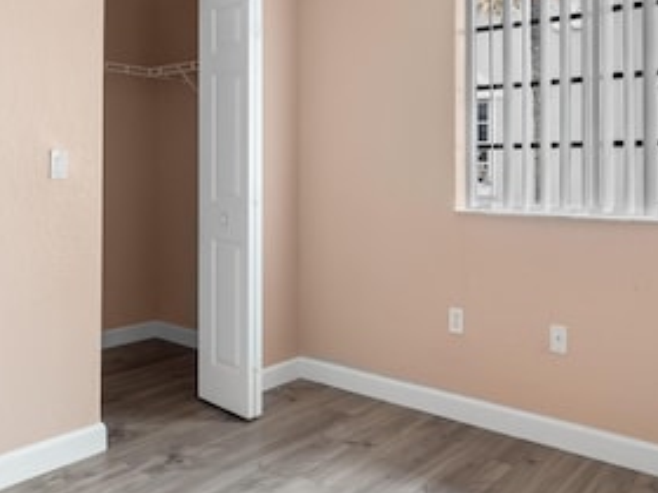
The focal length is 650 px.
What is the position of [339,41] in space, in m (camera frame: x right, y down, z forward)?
(0.05, -1.20, 3.72)

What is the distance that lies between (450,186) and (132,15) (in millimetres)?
2777

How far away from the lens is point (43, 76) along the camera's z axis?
2.52 metres

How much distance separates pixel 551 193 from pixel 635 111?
1.62ft

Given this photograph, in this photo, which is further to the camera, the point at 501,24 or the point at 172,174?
the point at 172,174

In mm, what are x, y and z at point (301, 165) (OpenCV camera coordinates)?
(-182, -504, 3956)

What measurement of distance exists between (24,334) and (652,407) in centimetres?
259

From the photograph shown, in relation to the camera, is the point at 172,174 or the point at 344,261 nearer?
the point at 344,261

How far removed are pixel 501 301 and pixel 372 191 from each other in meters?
0.91

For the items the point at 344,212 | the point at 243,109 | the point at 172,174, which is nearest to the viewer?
the point at 243,109

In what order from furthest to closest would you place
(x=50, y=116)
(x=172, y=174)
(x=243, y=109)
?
(x=172, y=174) > (x=243, y=109) > (x=50, y=116)

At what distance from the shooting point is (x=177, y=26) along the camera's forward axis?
4.65 metres

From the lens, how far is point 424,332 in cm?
353

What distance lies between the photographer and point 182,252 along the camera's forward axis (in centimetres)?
473

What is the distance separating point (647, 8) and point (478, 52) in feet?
2.50

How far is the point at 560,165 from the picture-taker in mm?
3093

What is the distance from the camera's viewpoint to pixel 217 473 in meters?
2.72

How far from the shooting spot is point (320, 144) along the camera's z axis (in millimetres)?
3861

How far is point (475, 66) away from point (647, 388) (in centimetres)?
165

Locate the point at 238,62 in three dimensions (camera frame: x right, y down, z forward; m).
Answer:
(-0.46, -0.93, 3.17)

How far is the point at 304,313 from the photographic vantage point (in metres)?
4.02

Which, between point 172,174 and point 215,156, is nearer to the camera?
point 215,156

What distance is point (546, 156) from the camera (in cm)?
313
